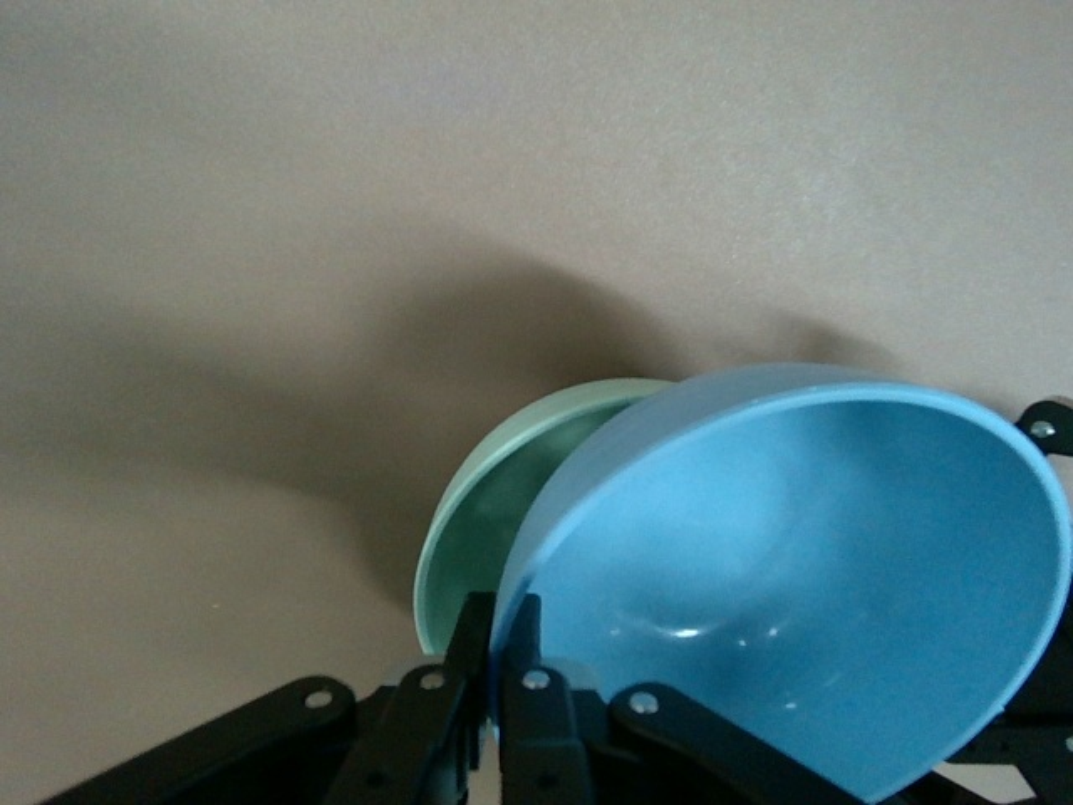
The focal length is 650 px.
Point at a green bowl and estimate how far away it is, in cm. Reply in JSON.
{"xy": [487, 502], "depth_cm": 21.2}
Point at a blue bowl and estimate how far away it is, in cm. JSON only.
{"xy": [822, 549], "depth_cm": 18.4}
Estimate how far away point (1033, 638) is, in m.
0.144
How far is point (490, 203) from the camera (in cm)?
20.3
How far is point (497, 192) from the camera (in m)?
0.202
